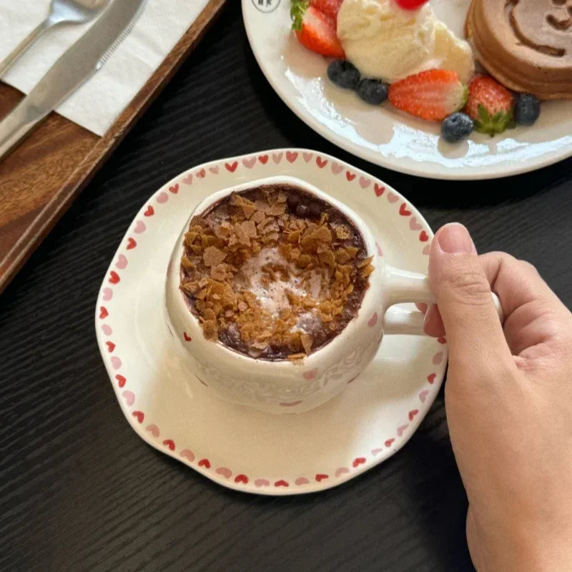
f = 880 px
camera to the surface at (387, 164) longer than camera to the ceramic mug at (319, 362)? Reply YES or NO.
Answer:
YES
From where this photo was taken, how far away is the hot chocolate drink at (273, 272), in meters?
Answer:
Close to 0.352 meters.
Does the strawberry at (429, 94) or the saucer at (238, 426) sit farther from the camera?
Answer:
the strawberry
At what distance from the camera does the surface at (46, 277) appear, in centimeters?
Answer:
About 41.9 centimeters.
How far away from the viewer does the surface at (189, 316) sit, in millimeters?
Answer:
About 335 millimeters.
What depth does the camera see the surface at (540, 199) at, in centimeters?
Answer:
Around 44.8 centimeters.
